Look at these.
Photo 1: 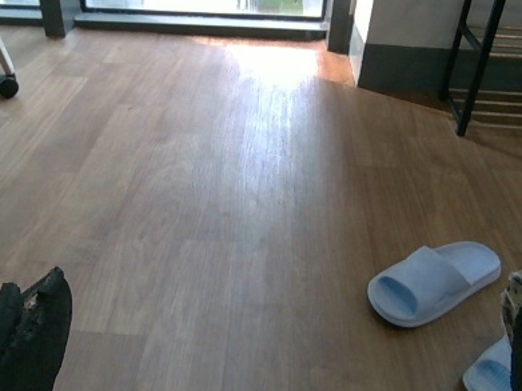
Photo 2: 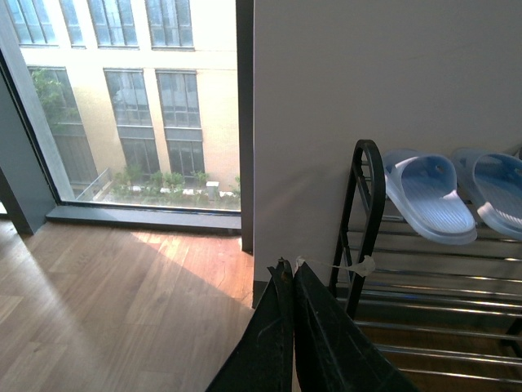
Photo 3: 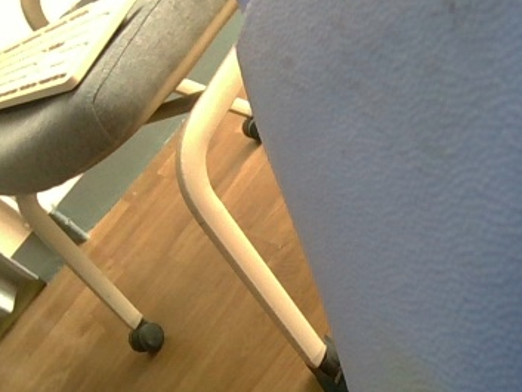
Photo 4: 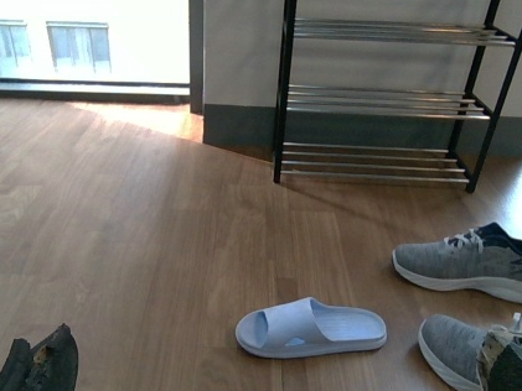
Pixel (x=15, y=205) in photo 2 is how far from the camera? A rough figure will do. approx. 1106 mm
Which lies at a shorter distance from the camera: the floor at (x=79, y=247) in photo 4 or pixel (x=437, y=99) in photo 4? the floor at (x=79, y=247) in photo 4
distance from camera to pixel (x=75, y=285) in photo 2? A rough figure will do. approx. 993 mm
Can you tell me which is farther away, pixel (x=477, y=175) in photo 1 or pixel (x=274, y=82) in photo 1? pixel (x=274, y=82) in photo 1
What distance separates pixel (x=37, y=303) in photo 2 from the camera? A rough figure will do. approx. 940 mm
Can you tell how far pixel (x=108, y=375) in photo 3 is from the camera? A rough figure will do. approx. 1088 mm
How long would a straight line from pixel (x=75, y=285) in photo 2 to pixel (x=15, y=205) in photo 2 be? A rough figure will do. approx. 383 mm
